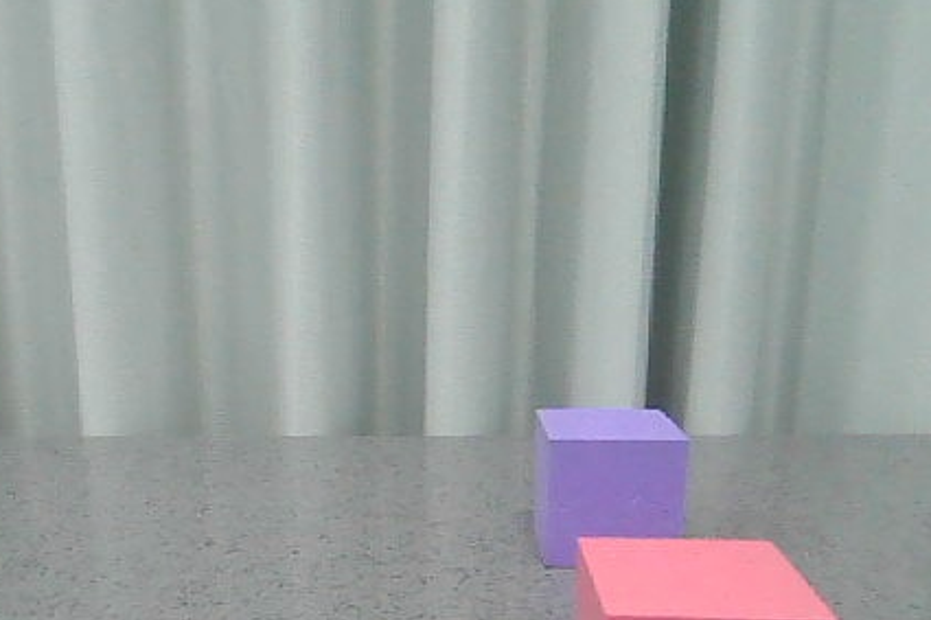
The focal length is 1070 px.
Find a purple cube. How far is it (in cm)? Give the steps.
Location: (610, 463)
Opposite edges: (537, 487), (684, 487)
Size in the image = 684 − 537 = 147 px
Actual size ≈ 6.3 cm
Depth = focal length × actual size / size in the image = 1070 × 6.3 / 147 = 45.9 cm
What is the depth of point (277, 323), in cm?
71.3
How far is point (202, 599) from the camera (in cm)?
44.9
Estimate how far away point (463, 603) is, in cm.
44.3
